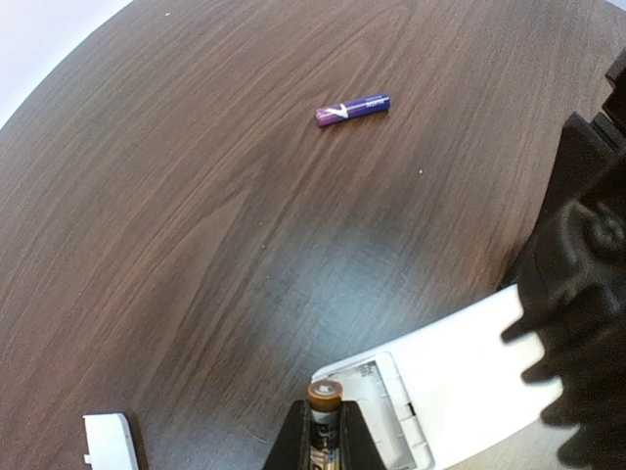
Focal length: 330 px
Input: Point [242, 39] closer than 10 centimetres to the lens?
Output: Nope
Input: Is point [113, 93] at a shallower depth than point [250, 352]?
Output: Nope
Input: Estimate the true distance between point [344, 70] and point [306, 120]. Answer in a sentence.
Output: That's roughly 5.2 centimetres.
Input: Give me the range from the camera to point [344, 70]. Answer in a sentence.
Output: Its depth is about 20.0 centimetres.
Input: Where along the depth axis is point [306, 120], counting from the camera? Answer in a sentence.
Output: It's about 18.5 centimetres away.
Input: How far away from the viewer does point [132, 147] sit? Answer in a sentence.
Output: I'd estimate 20.1 centimetres.
